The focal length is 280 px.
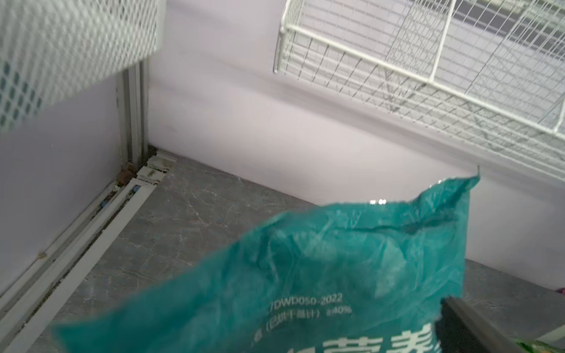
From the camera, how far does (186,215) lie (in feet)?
1.416

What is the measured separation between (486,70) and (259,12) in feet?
1.012

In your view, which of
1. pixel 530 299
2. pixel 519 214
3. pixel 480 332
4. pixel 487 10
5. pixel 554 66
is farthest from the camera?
pixel 530 299

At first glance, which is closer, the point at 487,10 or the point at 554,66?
the point at 487,10

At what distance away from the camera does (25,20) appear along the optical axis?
0.099 m

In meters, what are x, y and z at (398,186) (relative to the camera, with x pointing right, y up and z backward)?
(0.198, -0.015, -0.477)

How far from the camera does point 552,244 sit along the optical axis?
489 mm

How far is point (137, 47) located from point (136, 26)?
0.011 metres

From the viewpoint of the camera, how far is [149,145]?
1.705 feet

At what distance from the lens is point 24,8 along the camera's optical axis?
0.096m

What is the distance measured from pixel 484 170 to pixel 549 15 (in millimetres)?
225

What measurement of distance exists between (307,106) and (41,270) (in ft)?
1.313

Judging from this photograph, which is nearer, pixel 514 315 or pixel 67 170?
pixel 67 170

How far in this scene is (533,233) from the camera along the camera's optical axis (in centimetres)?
48.2

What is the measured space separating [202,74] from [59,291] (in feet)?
0.991

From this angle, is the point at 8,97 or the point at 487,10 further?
the point at 487,10

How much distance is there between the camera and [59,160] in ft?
1.221

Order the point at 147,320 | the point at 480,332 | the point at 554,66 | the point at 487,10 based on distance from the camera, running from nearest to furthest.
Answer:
the point at 480,332 < the point at 147,320 < the point at 487,10 < the point at 554,66

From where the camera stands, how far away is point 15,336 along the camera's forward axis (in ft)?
1.042

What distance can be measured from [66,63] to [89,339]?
0.322 ft

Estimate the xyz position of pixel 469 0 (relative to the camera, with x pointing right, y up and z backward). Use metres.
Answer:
(0.200, 0.176, -0.279)

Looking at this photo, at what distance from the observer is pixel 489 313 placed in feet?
1.497

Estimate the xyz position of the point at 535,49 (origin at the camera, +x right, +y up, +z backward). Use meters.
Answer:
(0.309, 0.145, -0.319)
